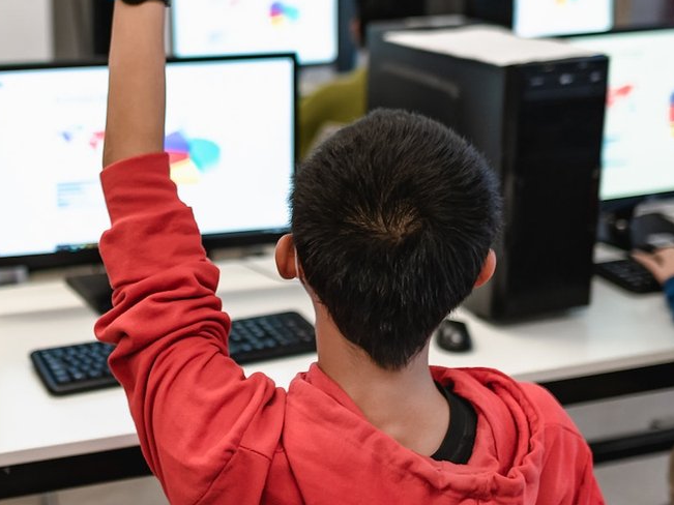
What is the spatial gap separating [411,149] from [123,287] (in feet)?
0.90

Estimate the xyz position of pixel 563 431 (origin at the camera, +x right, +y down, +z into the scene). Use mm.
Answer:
(203, 162, 1084)

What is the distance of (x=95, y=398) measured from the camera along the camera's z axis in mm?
1580

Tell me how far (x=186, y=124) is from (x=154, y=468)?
0.95m

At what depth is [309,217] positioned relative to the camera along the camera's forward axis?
0.97m

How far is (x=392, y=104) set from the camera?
2095 mm

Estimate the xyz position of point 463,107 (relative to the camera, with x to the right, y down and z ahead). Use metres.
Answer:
(0.20, -0.24, 1.87)

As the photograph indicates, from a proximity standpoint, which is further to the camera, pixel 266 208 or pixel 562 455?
pixel 266 208

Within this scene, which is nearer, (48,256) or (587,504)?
(587,504)

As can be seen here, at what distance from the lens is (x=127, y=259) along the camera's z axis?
3.14 ft

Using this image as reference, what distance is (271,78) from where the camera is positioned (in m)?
1.91

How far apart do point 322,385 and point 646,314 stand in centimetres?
112

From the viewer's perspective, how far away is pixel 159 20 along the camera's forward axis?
3.19 feet

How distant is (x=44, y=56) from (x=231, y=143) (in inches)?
130

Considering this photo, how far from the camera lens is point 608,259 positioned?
2243 mm

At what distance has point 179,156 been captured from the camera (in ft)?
6.16

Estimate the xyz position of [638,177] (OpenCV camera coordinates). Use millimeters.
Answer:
(565, -147, 2241)

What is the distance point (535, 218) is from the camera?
1857 mm

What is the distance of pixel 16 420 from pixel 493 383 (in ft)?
2.34

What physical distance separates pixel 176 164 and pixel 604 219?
99 cm

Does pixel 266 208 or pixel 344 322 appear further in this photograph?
pixel 266 208
